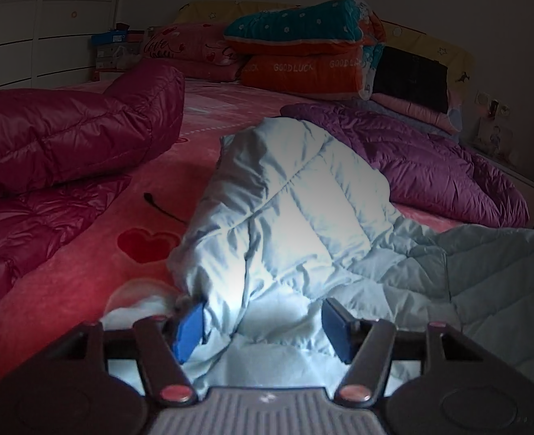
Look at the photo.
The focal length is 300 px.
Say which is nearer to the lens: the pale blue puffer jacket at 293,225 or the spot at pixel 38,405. the spot at pixel 38,405
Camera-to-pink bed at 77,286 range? 0.177 m
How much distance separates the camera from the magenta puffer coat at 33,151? 0.162 m
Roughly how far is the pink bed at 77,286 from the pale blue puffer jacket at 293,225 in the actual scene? 0.153 m
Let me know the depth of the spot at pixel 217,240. 0.159 m
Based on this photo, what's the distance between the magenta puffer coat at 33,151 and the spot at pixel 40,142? 0.008 m
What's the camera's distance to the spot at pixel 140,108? 0.248 m
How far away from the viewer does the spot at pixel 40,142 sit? 0.164 m
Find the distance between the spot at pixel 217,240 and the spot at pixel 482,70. 1.859 m
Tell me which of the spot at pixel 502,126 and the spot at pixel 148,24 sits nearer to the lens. the spot at pixel 502,126
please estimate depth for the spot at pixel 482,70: 1.241 m
